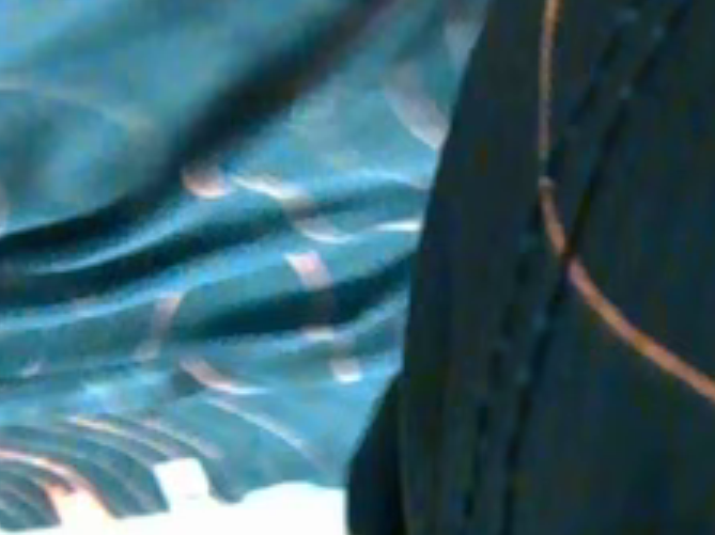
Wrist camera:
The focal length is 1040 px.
In this photo, of pixel <405, 184> and pixel <219, 347>, the more distant one is pixel <219, 347>.
In this photo, of pixel <264, 20> and pixel <49, 222>, the more distant one is pixel <49, 222>.
In this photo, of pixel <52, 88> and pixel <113, 482>, the more distant one is pixel <113, 482>.
The distance between the lens and pixel <335, 193> is nine inches.
